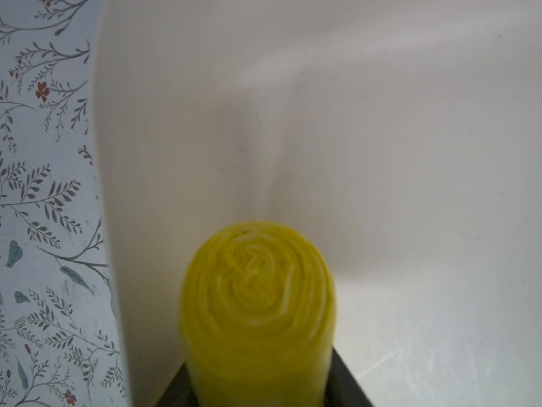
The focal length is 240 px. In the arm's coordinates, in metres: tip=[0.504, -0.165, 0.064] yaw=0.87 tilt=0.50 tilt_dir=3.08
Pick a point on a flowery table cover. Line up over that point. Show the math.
Flowery table cover: at (8, 51)
Where the gripper would land: (281, 300)
Error right in the picture ≈ -0.227 m
Error up in the picture ≈ 0.163 m
Picture right, in the arm's axes = (cos(yaw), sin(yaw)) = (cos(0.87), sin(0.87)) = (0.645, 0.764)
Picture up, in the arm's axes = (-sin(yaw), cos(yaw)) = (-0.764, 0.645)
Move = error right · picture right + error up · picture up = -0.227 · (0.645, 0.764) + 0.163 · (-0.764, 0.645) = (-0.271, -0.068) m
Goal = tip + move = (0.504, -0.165) + (-0.271, -0.068) = (0.233, -0.233) m
Length of the move = √((-0.271)² + (-0.068)²) = 0.279 m
Lined up to begin with (within 0.02 m)? 0.279 ≥ 0.02, so no
